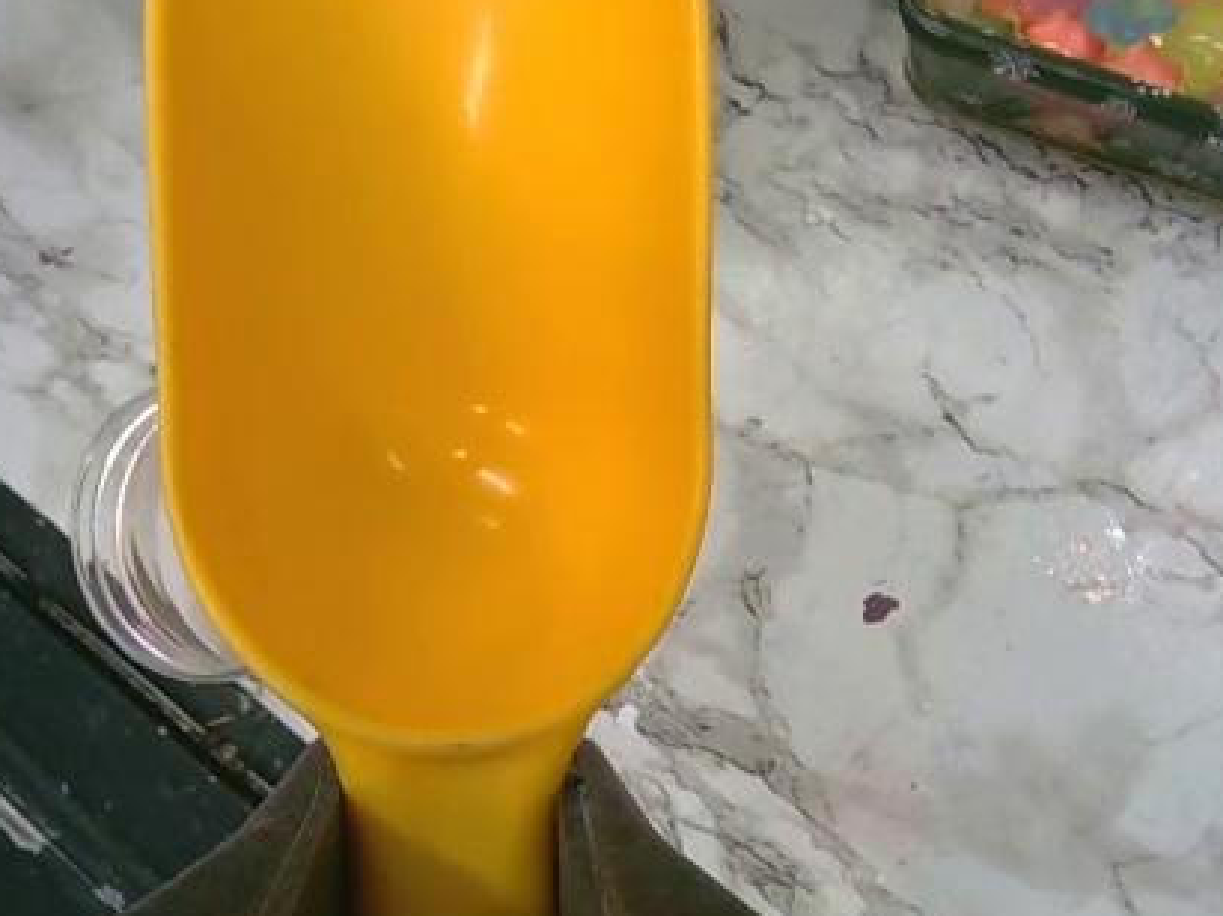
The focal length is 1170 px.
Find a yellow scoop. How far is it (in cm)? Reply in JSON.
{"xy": [429, 99], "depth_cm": 13.3}
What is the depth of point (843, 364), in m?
0.312
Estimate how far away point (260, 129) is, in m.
0.127
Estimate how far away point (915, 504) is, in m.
0.308
